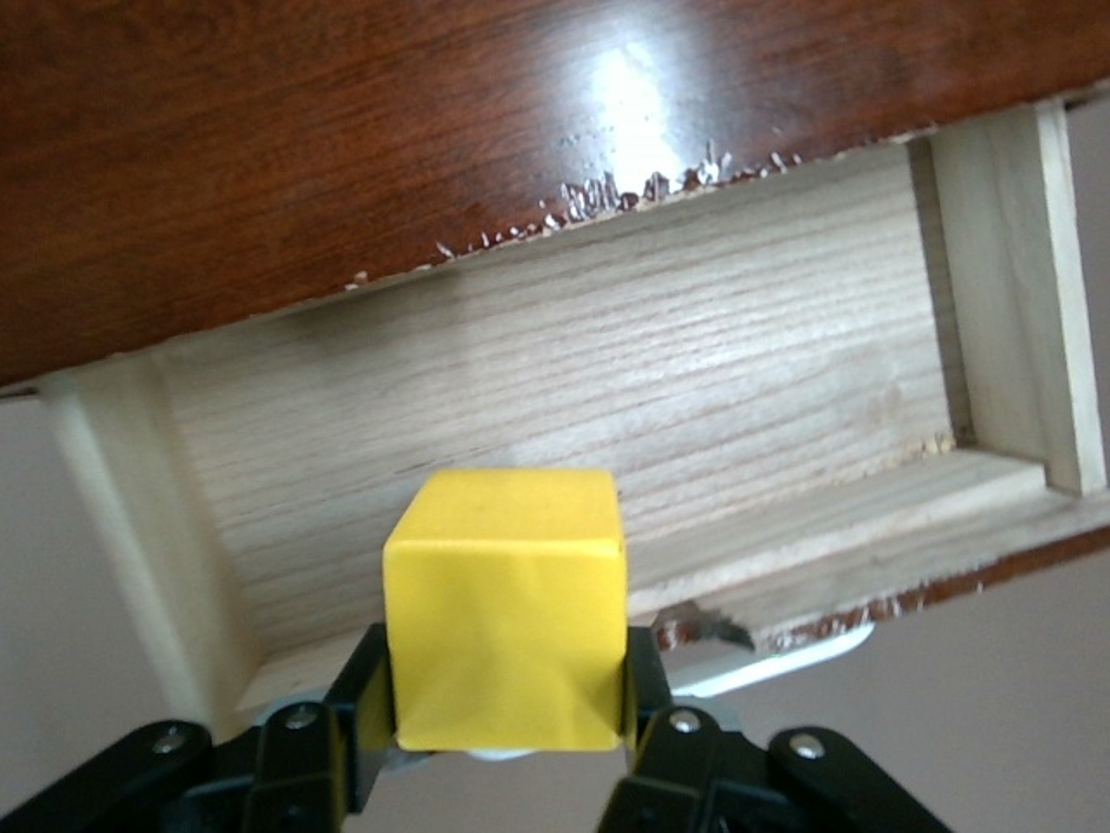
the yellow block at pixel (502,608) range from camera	13.9 centimetres.
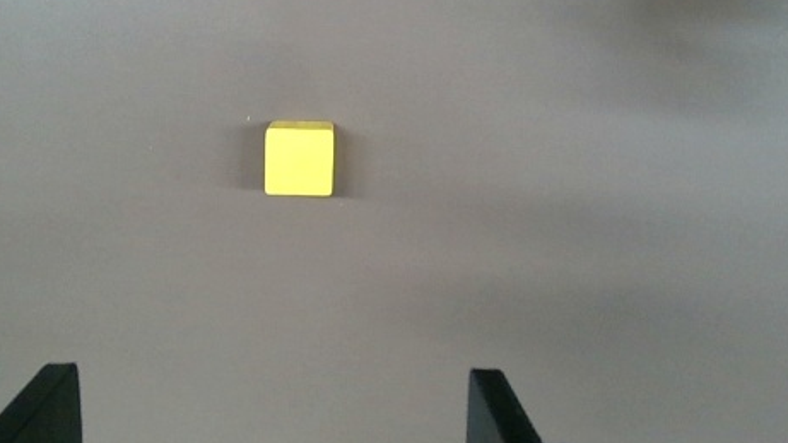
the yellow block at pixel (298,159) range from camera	48.6 centimetres.
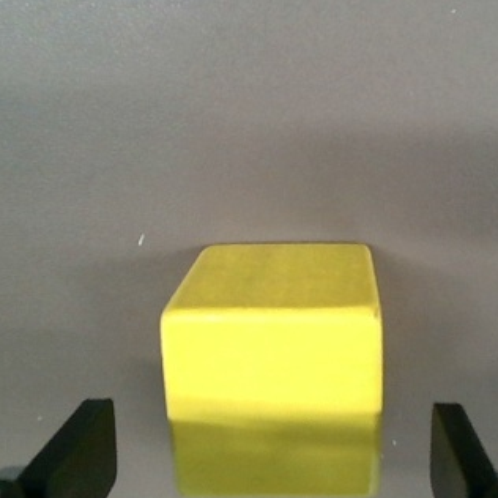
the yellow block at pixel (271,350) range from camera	13.8 centimetres.
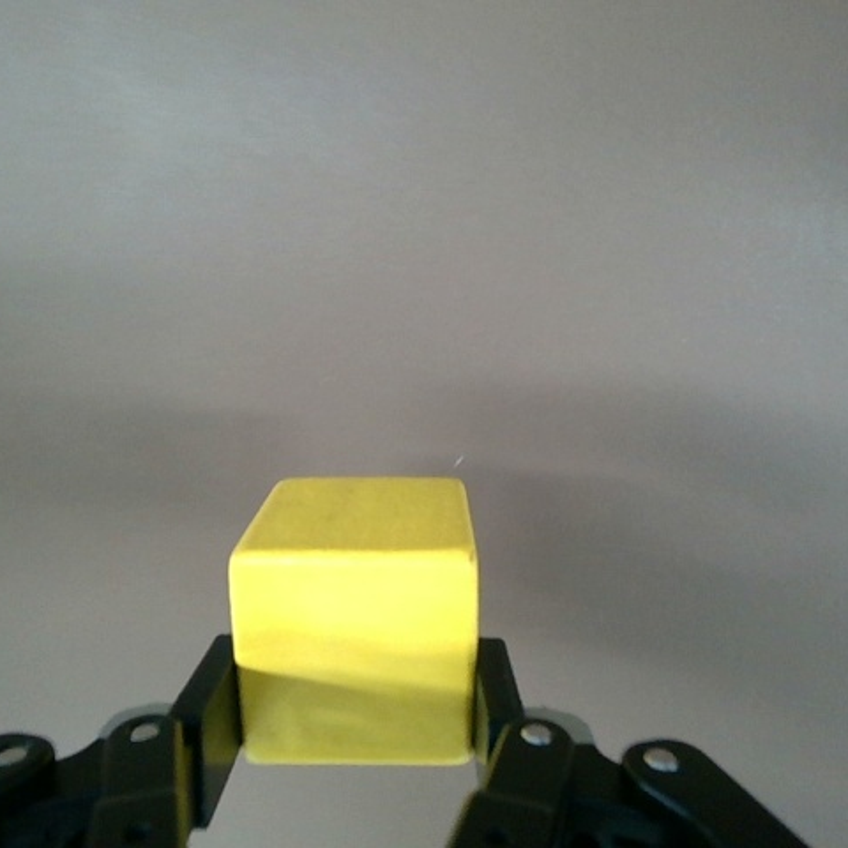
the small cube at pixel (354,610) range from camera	13.8 centimetres.
